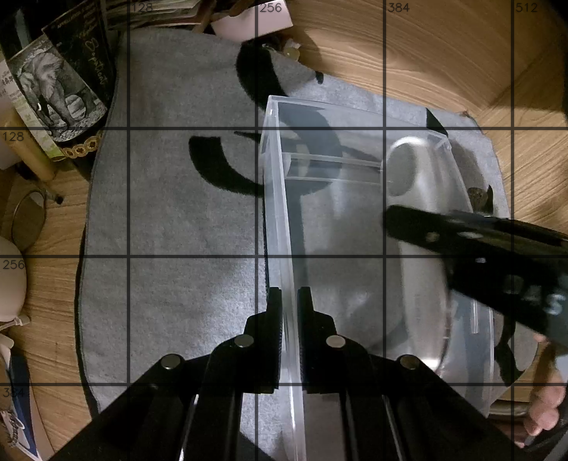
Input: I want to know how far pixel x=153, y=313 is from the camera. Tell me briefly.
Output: Pixel x=153, y=313 sits 13.8 centimeters from the camera.
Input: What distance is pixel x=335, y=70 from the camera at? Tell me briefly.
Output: Along the camera's viewing axis, pixel x=335, y=70 is 26.7 centimeters out.
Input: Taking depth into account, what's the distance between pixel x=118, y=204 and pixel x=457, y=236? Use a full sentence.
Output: The real-world distance between pixel x=118, y=204 and pixel x=457, y=236 is approximately 21.6 centimeters.
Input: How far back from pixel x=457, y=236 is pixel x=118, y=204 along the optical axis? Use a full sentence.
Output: Relative to the camera, pixel x=118, y=204 is deeper than pixel x=457, y=236 by 7.2 centimeters.
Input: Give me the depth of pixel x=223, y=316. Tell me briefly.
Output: Pixel x=223, y=316 appears at a camera distance of 14.8 centimeters.
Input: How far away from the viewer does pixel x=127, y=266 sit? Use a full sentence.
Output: In this image, the depth of pixel x=127, y=266 is roughly 14.4 centimeters.
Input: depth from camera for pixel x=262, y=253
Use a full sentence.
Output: The distance from the camera to pixel x=262, y=253 comes out to 16.8 centimeters.
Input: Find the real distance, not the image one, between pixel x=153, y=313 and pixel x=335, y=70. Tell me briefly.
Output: Straight-line distance, pixel x=153, y=313 to pixel x=335, y=70: 34.1 centimeters.
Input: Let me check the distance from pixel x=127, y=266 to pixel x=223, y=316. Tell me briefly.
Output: The distance of pixel x=127, y=266 from pixel x=223, y=316 is about 7.9 centimeters.
